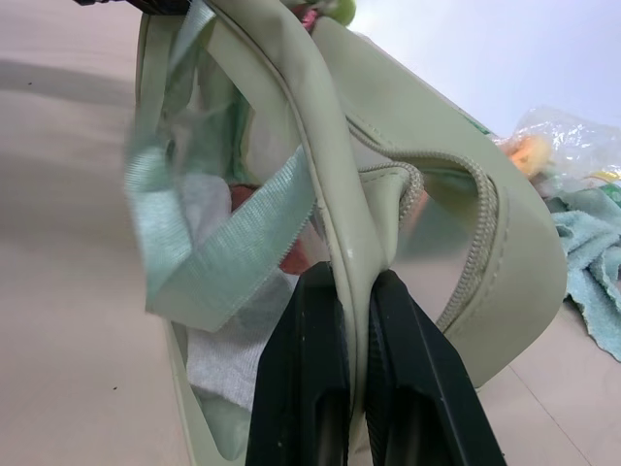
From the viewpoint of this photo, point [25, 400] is 0.17m away.
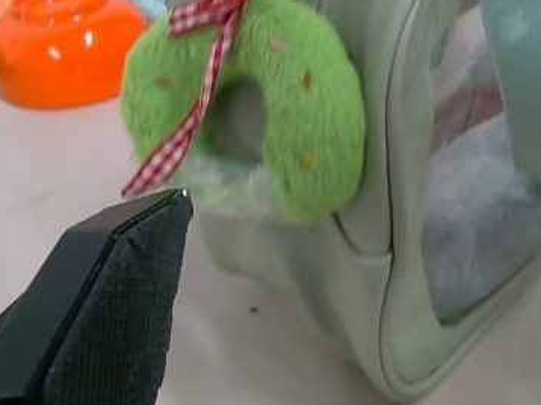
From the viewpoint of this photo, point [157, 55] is 0.15m away.
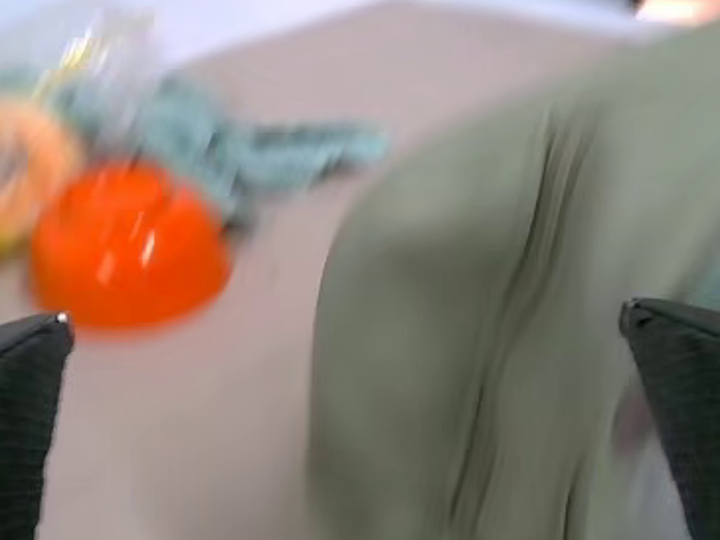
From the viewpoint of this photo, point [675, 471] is 0.10m away.
